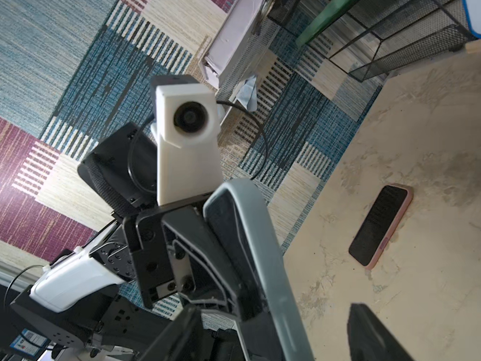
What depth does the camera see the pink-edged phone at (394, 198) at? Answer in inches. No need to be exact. 18
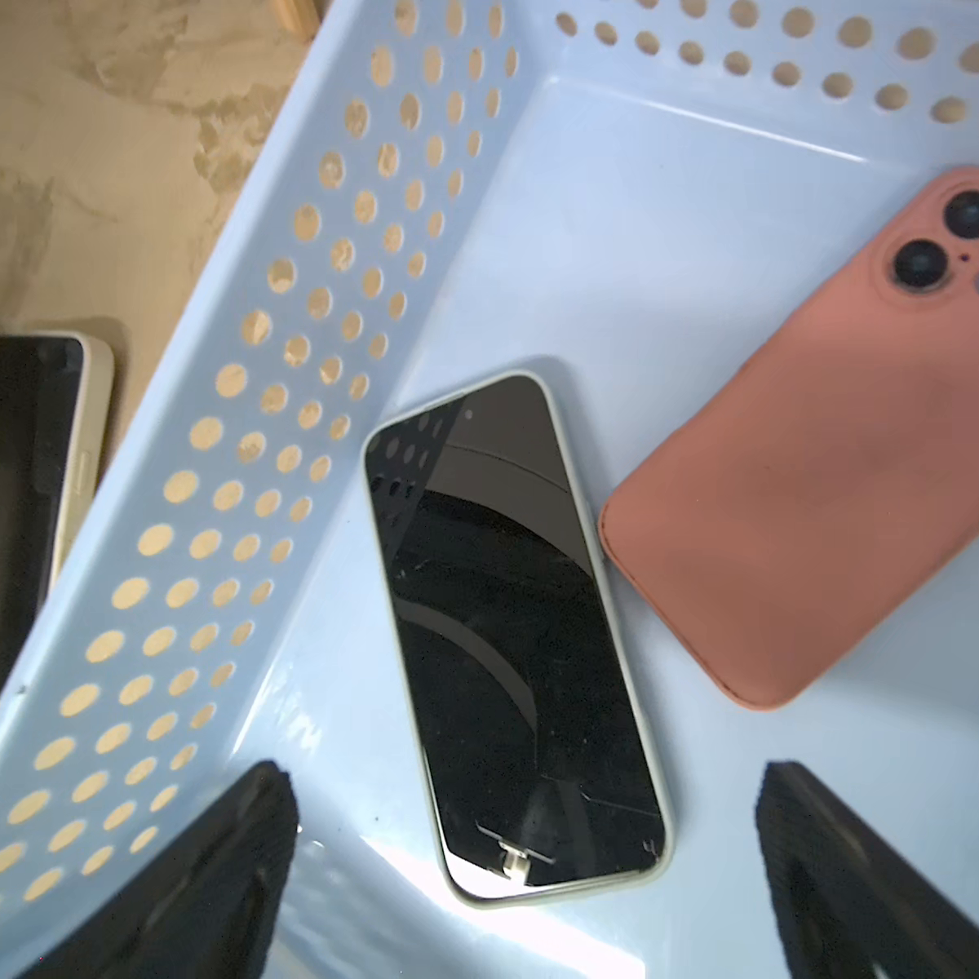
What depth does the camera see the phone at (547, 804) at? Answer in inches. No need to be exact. 7
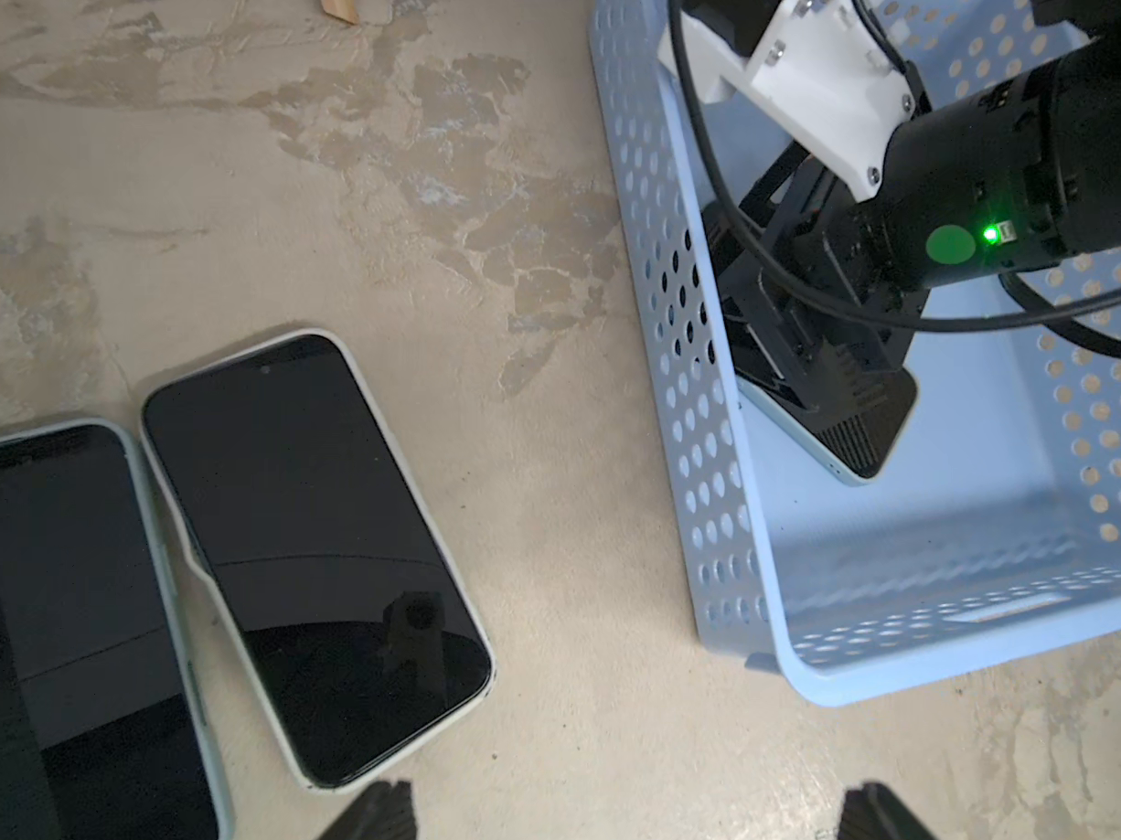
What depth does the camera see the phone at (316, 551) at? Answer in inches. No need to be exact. 9
